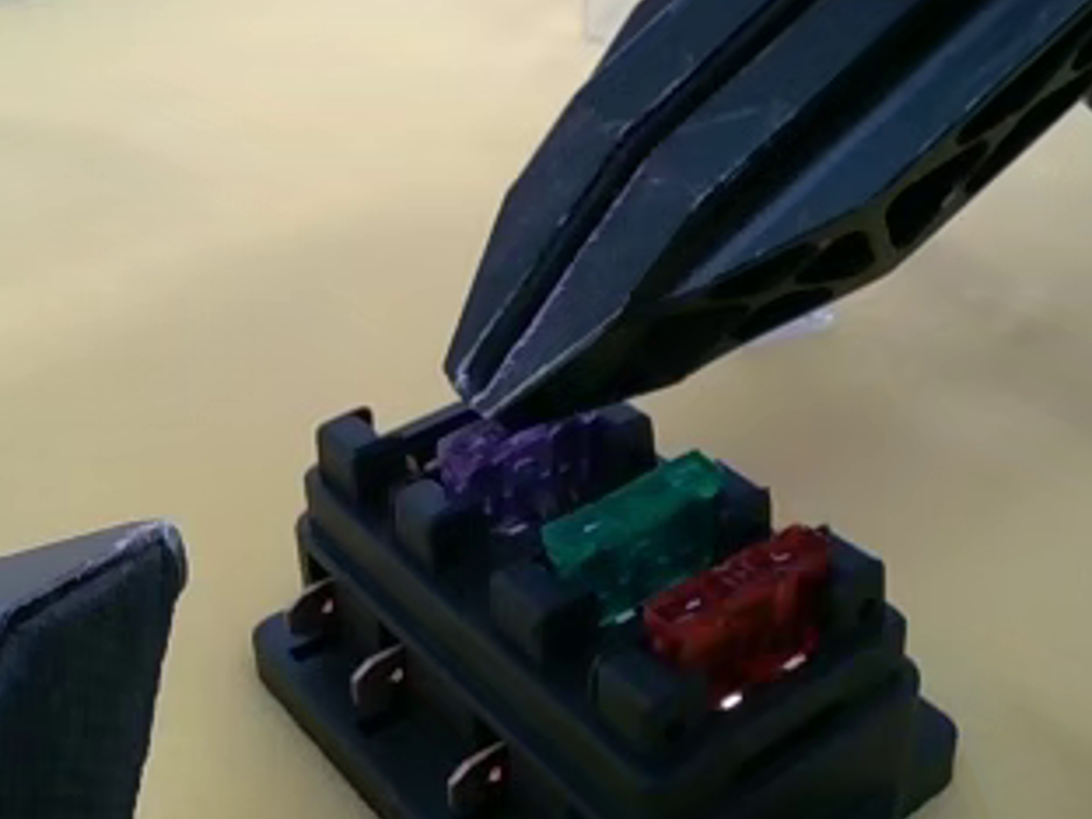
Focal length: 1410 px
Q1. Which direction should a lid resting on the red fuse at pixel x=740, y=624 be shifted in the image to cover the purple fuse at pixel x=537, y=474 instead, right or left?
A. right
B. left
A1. B

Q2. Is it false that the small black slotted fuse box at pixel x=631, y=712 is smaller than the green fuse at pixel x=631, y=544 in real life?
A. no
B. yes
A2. B

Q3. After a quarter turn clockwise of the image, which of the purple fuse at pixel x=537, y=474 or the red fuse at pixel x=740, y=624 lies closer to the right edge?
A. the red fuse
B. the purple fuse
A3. B

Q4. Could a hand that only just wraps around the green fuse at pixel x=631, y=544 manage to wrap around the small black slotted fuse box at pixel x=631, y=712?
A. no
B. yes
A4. A

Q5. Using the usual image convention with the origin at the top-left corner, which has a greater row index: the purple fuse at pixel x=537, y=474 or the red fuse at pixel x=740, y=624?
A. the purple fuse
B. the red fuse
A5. B

